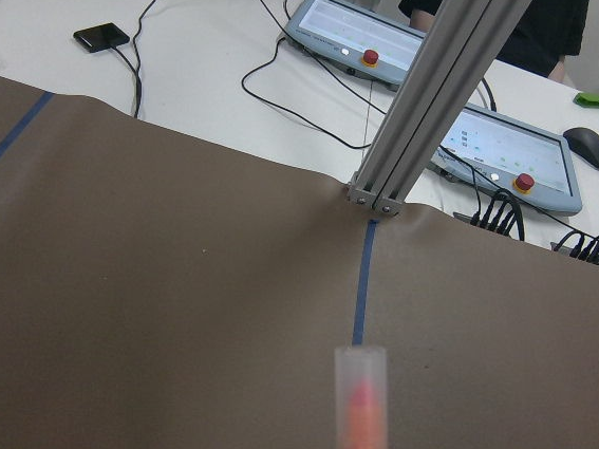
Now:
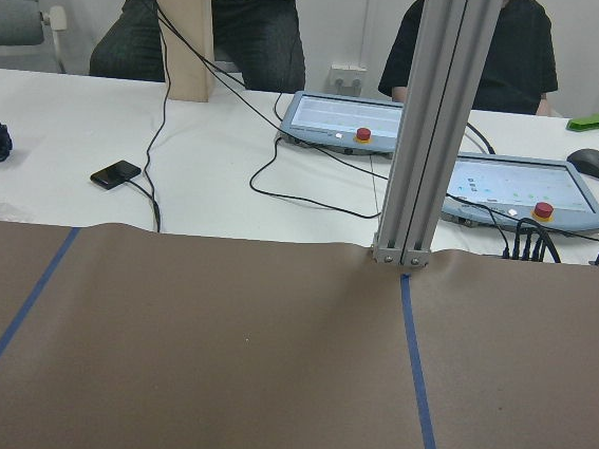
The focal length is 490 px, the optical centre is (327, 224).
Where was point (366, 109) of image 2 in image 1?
[380, 28]
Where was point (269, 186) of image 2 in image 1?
[261, 90]
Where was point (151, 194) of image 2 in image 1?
[136, 69]
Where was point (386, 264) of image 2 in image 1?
[357, 205]
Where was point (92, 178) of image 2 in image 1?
[75, 35]
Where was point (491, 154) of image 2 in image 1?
[492, 111]
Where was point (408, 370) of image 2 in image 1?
[351, 313]
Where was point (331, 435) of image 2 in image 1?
[264, 359]
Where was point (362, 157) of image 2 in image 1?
[363, 81]
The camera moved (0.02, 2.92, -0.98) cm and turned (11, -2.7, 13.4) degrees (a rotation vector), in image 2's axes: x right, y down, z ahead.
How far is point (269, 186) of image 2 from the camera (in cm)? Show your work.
Same point in image 1: (261, 90)
Lens distortion: small
Corrected for the turn = (261, 90) rotated by (-11, 2.7, -13.4) degrees = (268, 202)
Disparity in y = 202 - 186 = 16 px
Pixels from centre = 202 - 224 = -22 px
Depth = (focal length · move down - pixels from centre · move ahead) / disparity = (490 · 2.92 - (-22) · (-0.98)) / 16 = (1430.8 - 21.56) / 16 = 1409.24 / 16 = 88.1 cm
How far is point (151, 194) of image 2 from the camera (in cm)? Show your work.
Same point in image 1: (136, 69)
Lens distortion: small
Corrected for the turn = (136, 69) rotated by (-11, 2.7, -13.4) degrees = (149, 211)
Disparity in y = 211 - 194 = 17 px
Pixels from centre = 211 - 224 = -13 px
Depth = (focal length · move down - pixels from centre · move ahead) / disparity = (490 · 2.92 - (-13) · (-0.98)) / 17 = (1430.8 - 12.74) / 17 = 1418.06 / 17 = 83.4 cm
